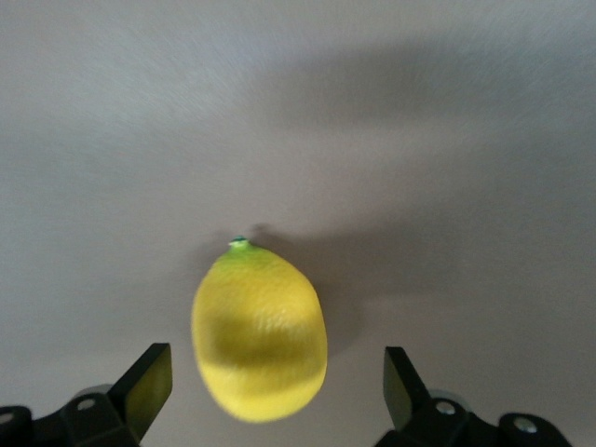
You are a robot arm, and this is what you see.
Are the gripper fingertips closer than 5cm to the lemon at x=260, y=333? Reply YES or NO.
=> YES
